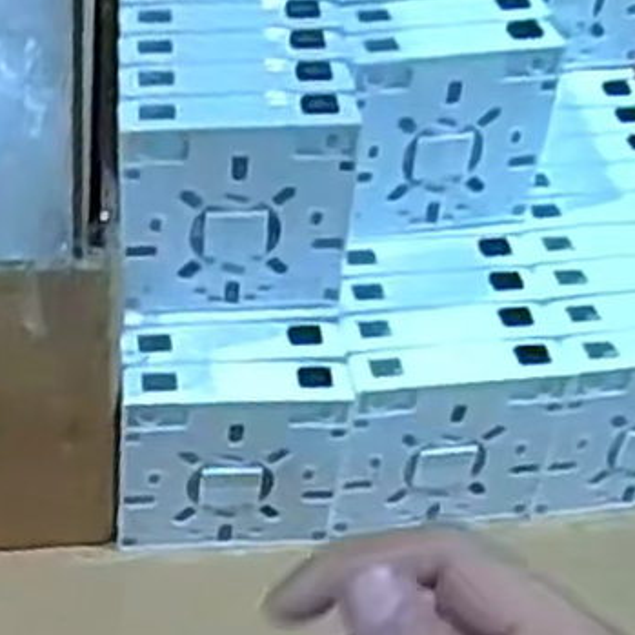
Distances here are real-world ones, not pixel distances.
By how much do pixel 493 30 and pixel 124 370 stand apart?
0.638 ft

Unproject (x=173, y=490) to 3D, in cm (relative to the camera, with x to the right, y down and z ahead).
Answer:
(-5.6, 6.7, 51.8)

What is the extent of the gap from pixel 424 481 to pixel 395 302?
0.074 metres

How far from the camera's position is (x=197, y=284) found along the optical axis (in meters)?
0.510

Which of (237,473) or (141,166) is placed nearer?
(141,166)

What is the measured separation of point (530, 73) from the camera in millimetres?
534

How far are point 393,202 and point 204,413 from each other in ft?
0.424

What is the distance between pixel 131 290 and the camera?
510 millimetres

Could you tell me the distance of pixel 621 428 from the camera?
0.553 meters

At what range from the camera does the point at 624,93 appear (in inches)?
26.08

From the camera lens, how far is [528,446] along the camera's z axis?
21.59 inches

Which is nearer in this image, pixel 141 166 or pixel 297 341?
pixel 141 166

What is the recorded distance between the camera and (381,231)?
1.861ft

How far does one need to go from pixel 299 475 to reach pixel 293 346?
0.052m

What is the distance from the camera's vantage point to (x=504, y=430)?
1.770 feet

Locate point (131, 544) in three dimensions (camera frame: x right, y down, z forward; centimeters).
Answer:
(-7.4, 9.1, 53.3)

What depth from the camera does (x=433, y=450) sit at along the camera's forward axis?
0.536 m

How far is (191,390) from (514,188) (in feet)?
0.568

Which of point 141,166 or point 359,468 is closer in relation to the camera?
point 141,166

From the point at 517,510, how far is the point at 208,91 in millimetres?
225

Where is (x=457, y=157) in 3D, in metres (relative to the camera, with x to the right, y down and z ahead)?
(0.056, -0.065, 0.551)
